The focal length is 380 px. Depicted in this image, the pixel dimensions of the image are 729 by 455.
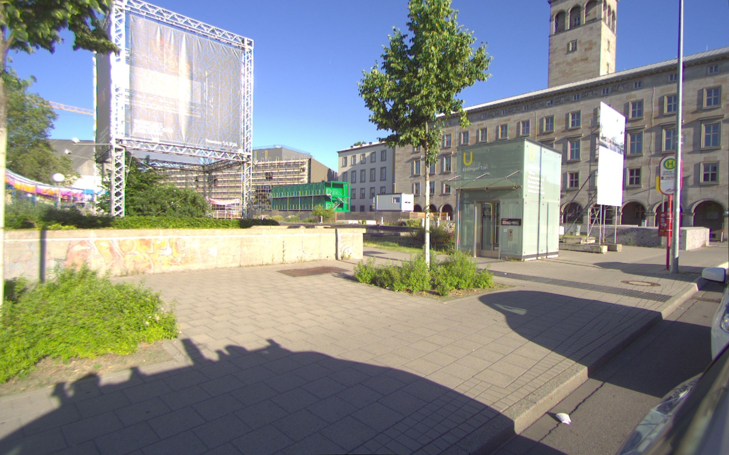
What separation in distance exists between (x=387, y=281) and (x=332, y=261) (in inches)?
136

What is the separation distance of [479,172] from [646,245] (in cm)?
1555

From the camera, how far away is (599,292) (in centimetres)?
756

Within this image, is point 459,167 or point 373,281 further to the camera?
point 459,167

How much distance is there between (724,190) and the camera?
41.7m

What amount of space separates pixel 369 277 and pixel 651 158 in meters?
53.5

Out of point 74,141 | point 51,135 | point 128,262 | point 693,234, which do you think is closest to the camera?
point 128,262

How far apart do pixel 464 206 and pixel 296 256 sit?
7.65 m

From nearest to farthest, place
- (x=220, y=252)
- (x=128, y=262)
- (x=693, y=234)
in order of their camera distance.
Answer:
(x=128, y=262)
(x=220, y=252)
(x=693, y=234)

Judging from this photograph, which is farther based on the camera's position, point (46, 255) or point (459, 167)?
point (459, 167)

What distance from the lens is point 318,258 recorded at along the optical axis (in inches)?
434

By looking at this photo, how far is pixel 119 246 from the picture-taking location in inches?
304

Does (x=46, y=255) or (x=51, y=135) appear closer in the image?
(x=46, y=255)

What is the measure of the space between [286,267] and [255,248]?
3.39ft

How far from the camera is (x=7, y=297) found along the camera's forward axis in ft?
14.5

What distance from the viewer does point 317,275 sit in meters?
8.51

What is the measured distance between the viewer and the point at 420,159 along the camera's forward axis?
73421 mm

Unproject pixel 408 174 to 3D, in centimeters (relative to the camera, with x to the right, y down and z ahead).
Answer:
(987, -946, 7593)

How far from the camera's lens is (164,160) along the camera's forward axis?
18927 millimetres

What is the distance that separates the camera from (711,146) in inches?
1673

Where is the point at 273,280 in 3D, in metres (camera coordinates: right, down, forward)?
(-1.77, 1.13, 7.77)

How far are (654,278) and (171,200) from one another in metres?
15.9

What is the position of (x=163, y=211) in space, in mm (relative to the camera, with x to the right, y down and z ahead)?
(-7635, -428, 14674)
